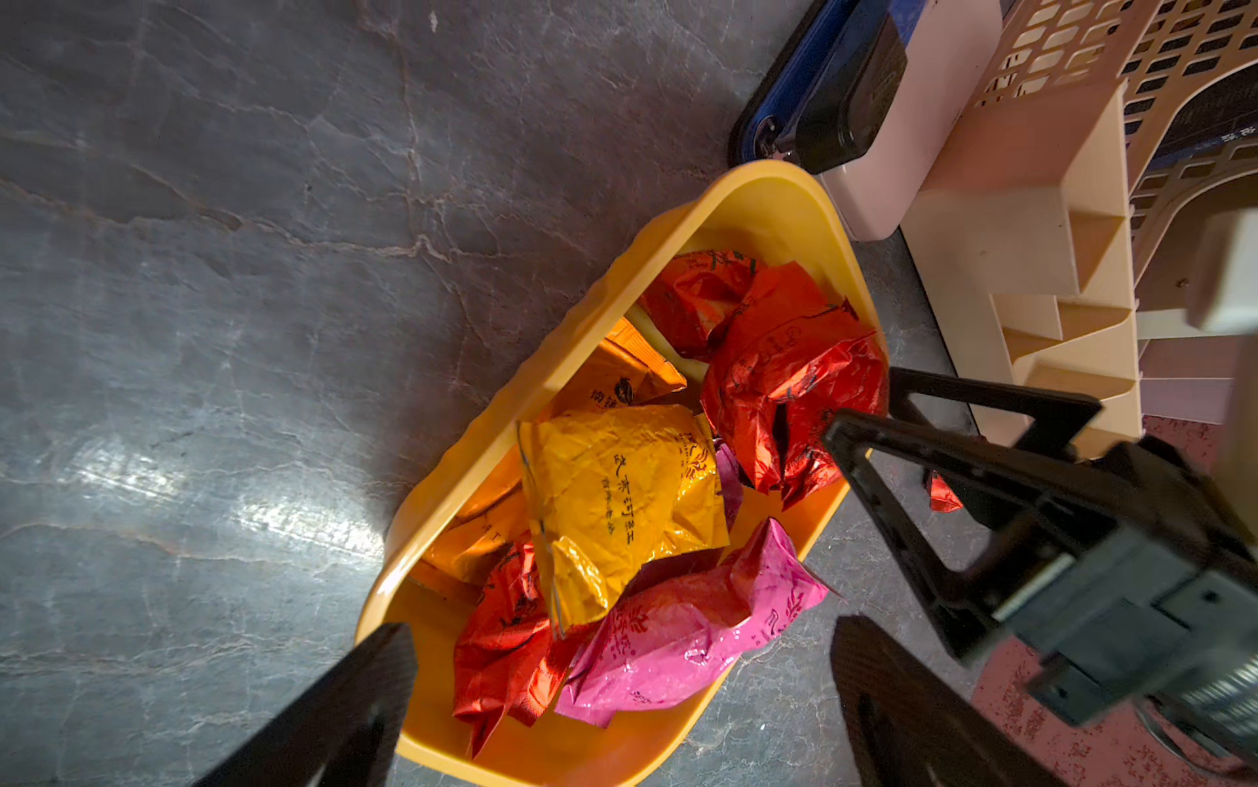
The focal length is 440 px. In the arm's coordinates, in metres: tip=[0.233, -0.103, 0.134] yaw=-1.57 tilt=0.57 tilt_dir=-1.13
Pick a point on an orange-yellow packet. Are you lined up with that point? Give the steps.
Orange-yellow packet: pixel (622, 482)
Where the gripper would land: (562, 554)
Error right in the image ~ 0.025 m
Error up in the image ~ 0.012 m
Image right, in the arm's axes = (cos(yaw), sin(yaw)) = (cos(-1.57), sin(-1.57)) = (0.001, -1.000)
Image up, in the arm's axes = (-sin(yaw), cos(yaw)) = (1.000, 0.001)
Move = error right * image right + error up * image up = 0.025 * (0.001, -1.000) + 0.012 * (1.000, 0.001) = (0.012, -0.025) m
Target = tip + move = (0.233, -0.103) + (0.012, -0.025) = (0.245, -0.128) m
Distance to move = sqrt(0.012**2 + (-0.025)**2) = 0.028 m
Lined up (within 0.02 m)? 0.028 >= 0.02, so no
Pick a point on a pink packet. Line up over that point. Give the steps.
Pink packet: pixel (670, 637)
Where the gripper would land: (562, 554)
Error right in the image ~ 0.048 m
Error up in the image ~ -0.055 m
Image right, in the arm's axes = (cos(yaw), sin(yaw)) = (cos(-1.57), sin(-1.57)) = (0.001, -1.000)
Image up, in the arm's axes = (-sin(yaw), cos(yaw)) = (1.000, 0.001)
Move = error right * image right + error up * image up = 0.048 * (0.001, -1.000) + (-0.055) * (1.000, 0.001) = (-0.055, -0.048) m
Target = tip + move = (0.233, -0.103) + (-0.055, -0.048) = (0.178, -0.151) m
Distance to move = sqrt((-0.055)**2 + (-0.048)**2) = 0.073 m
Lined up before moving (within 0.02 m)? 0.073 >= 0.02, so no
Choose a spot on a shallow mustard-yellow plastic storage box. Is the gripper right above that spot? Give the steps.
Shallow mustard-yellow plastic storage box: pixel (766, 214)
Where the gripper would land: (562, 554)
Error right in the image ~ 0.117 m
Error up in the image ~ 0.096 m
Image right, in the arm's axes = (cos(yaw), sin(yaw)) = (cos(-1.57), sin(-1.57)) = (0.001, -1.000)
Image up, in the arm's axes = (-sin(yaw), cos(yaw)) = (1.000, 0.001)
Move = error right * image right + error up * image up = 0.117 * (0.001, -1.000) + 0.096 * (1.000, 0.001) = (0.096, -0.117) m
Target = tip + move = (0.233, -0.103) + (0.096, -0.117) = (0.329, -0.220) m
Distance to move = sqrt(0.096**2 + (-0.117)**2) = 0.151 m
Lined up (within 0.02 m)? 0.151 >= 0.02, so no
